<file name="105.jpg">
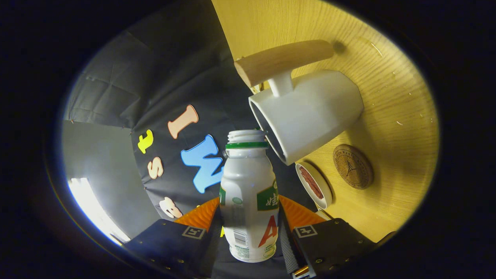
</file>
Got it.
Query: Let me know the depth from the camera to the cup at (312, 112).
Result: 0.087 m
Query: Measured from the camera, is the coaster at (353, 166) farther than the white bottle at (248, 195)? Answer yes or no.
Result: Yes
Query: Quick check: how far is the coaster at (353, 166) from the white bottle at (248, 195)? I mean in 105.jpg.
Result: 0.160 m
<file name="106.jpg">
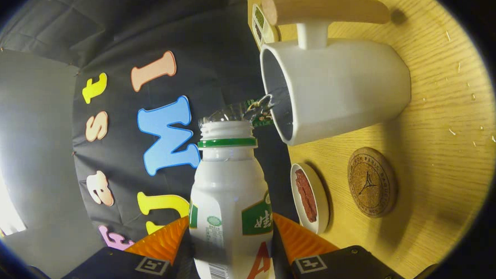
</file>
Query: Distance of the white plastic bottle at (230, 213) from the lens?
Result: 0.092 m
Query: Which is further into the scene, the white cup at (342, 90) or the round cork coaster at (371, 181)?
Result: The round cork coaster
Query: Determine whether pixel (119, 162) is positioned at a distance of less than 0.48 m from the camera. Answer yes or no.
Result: No
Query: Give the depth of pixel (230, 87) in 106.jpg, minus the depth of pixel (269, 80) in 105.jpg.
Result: 0.684 m
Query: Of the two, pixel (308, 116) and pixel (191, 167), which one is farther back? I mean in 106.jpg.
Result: Pixel (191, 167)
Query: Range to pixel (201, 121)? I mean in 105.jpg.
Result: 0.843 m
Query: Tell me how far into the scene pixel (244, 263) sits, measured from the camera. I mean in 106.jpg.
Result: 0.089 m
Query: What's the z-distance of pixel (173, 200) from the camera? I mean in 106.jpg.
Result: 0.735 m
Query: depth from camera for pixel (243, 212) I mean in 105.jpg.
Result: 0.089 m
